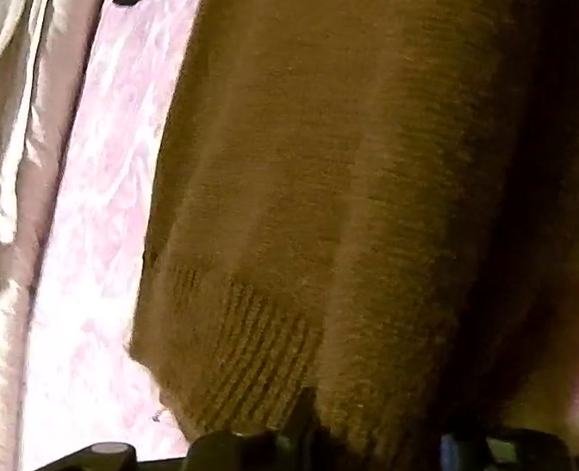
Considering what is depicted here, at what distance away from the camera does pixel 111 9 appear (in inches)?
33.84

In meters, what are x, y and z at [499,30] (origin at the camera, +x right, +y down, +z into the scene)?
(0.037, -0.037, 0.107)

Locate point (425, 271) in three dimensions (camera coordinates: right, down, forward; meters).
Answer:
(0.023, 0.006, 0.109)

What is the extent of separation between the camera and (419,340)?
0.109 meters

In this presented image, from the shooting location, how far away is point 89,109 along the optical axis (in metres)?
0.769

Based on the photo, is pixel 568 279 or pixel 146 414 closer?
pixel 568 279

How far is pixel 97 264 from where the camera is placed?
0.530m

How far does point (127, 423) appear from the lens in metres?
0.389

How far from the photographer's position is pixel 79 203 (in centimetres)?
66.2

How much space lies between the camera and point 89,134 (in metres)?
0.719

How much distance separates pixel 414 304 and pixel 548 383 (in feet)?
0.189

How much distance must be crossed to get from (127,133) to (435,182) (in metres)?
0.476

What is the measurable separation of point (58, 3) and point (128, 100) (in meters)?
0.418

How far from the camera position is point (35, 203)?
2.543 feet

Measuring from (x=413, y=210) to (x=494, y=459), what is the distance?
44mm

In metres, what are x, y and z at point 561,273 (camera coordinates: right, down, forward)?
(0.066, 0.009, 0.147)

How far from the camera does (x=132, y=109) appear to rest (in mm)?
558

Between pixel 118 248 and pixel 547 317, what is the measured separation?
1.279ft

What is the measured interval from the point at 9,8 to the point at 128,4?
0.950ft
